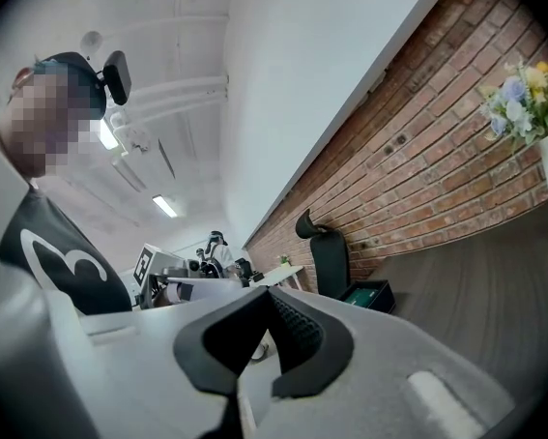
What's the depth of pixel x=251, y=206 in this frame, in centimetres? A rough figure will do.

181

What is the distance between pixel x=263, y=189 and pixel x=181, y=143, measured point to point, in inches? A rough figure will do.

69

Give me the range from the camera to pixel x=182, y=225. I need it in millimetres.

4027

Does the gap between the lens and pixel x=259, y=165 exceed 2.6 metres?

Nope.

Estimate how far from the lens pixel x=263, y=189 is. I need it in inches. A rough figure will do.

52

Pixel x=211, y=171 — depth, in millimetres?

2878

